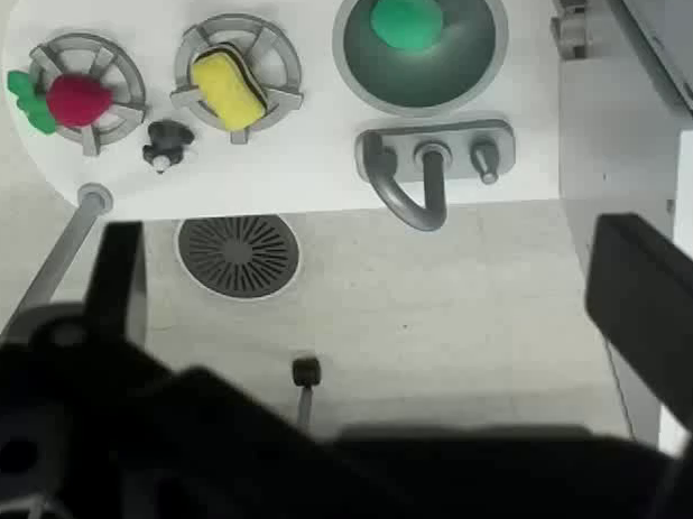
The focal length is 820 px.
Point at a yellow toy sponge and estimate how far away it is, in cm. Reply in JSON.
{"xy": [232, 94], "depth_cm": 80.2}
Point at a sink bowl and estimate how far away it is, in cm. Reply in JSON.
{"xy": [417, 83], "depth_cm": 82.8}
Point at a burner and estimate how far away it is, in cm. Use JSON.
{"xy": [257, 38], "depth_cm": 82.9}
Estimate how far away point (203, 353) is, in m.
1.73
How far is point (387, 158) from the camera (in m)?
0.84
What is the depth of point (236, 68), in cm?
79.5
